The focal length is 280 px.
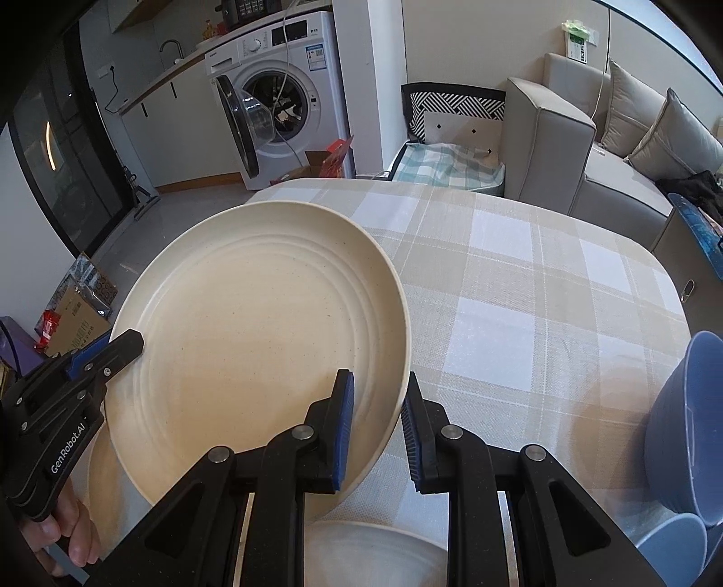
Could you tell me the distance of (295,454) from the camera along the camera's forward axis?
66mm

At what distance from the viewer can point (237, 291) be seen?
162 mm

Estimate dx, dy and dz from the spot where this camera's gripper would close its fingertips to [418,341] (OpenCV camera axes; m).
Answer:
(0.035, -0.012, 0.097)

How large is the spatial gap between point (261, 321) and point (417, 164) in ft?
4.048

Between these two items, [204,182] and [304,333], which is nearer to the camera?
[304,333]

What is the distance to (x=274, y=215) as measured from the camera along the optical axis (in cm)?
17.0

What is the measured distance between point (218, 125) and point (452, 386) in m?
1.631

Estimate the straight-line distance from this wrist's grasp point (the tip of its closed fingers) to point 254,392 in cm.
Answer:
6.6

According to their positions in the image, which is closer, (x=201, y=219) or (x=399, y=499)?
(x=399, y=499)

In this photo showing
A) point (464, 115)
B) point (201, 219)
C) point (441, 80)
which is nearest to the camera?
point (441, 80)

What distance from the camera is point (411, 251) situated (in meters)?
0.285

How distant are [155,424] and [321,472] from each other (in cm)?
13.8

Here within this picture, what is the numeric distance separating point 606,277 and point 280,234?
0.349 metres

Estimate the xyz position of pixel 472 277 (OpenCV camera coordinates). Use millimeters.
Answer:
(96, -34, 259)

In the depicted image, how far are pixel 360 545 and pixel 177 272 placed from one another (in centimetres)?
22.4

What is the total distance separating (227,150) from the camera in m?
1.201

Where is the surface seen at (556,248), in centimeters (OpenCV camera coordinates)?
(21.7, -7.6, 27.4)

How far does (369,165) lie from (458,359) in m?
1.070

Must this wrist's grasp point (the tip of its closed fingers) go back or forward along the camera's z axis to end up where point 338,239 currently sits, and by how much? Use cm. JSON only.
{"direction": "forward", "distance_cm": 2.9}

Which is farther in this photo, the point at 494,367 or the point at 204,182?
the point at 204,182

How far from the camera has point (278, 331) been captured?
14.8cm

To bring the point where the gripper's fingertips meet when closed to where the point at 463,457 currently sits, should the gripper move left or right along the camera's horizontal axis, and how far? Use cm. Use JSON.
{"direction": "right", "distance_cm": 2.3}

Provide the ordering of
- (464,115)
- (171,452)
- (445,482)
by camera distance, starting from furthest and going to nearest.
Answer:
1. (464,115)
2. (171,452)
3. (445,482)

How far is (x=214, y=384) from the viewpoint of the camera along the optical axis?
0.136 meters

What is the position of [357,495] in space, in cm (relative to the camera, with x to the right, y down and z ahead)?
(-1.2, 12.7, 16.1)

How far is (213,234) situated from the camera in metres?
0.171

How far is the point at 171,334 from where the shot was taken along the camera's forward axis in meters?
0.151
